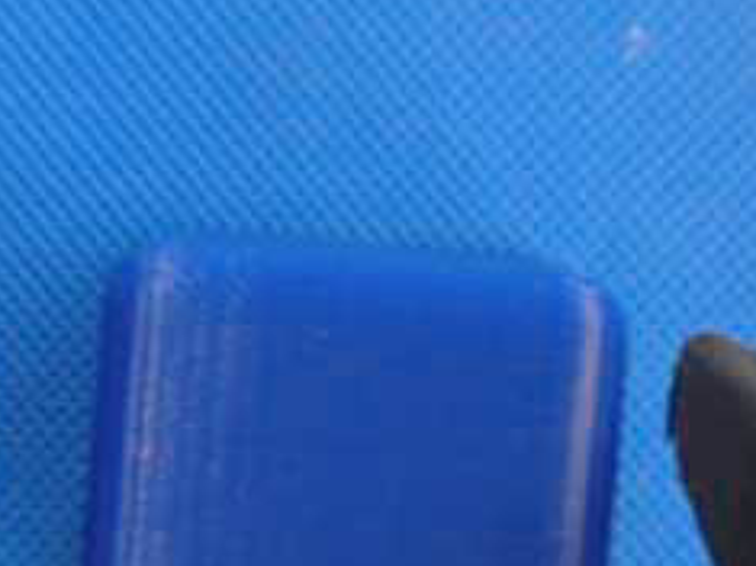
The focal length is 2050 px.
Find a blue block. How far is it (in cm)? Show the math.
Pixel: (345, 516)
Edges: (87, 505), (609, 548)
Size in pixels = sqrt((609 - 87)**2 + (548 - 505)**2) = 524 px
True size ~ 3.5 cm
Depth = focal length * true size / size in pixels = 2050 * 3.5 / 524 = 13.7 cm
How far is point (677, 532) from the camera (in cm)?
17.5
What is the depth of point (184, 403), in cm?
13.5
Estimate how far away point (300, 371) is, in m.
0.135
